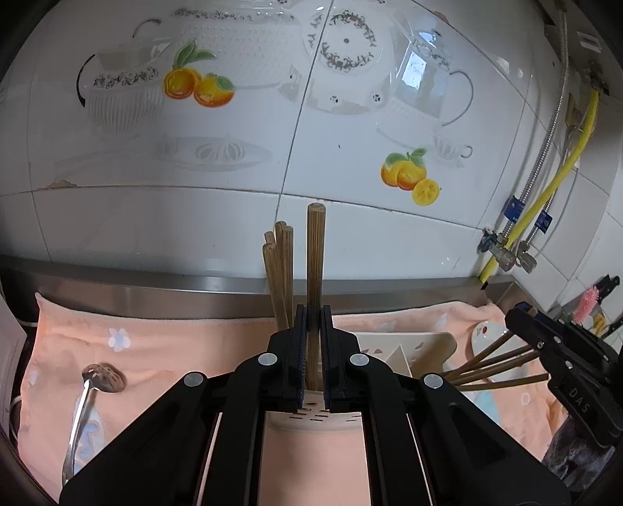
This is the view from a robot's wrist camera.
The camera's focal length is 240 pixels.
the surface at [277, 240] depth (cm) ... 15.7
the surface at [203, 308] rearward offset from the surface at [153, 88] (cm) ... 12.3
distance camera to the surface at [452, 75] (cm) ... 18.2
